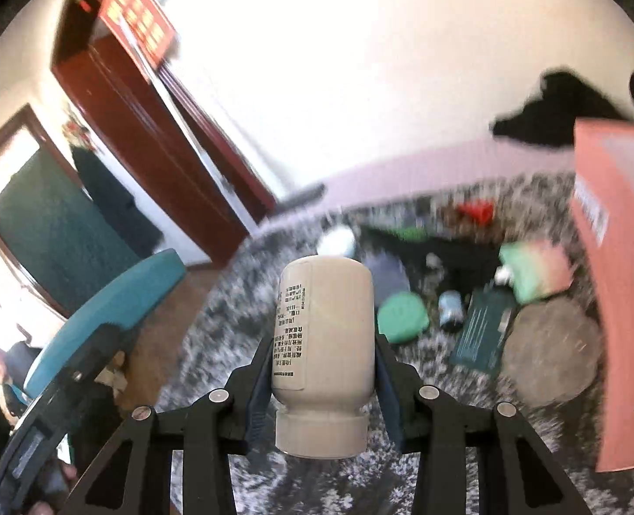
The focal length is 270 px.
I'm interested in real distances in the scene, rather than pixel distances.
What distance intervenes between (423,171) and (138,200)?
189.5 centimetres

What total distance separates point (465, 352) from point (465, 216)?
7.11 inches

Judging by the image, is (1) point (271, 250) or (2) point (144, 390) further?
(2) point (144, 390)

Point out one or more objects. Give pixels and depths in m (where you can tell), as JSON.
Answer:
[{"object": "flat grey disc", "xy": [552, 355]}, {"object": "pink box", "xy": [631, 285]}, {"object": "small white dish", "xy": [336, 241], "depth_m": 0.436}, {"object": "white bottle", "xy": [325, 329], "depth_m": 0.094}, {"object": "speckled black-and-white blanket", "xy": [225, 311], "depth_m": 0.533}]

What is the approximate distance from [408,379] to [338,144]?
75.7 cm

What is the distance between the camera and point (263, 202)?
1.048m

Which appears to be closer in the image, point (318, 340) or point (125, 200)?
point (318, 340)

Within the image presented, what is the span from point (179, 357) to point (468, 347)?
0.558 meters

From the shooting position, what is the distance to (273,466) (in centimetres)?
24.1

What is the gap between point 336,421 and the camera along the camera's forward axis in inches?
3.20

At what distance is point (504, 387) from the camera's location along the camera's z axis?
0.594ft

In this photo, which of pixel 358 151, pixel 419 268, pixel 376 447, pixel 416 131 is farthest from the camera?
pixel 358 151

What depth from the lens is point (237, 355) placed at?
1.361 feet

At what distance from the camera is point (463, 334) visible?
0.237 m

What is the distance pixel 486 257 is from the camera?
0.259 m

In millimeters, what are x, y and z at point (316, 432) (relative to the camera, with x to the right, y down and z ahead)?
(-1, 60, 79)

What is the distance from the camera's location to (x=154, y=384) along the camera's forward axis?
1474 millimetres

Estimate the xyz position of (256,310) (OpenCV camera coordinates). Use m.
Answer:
(-0.110, 0.096, 0.474)
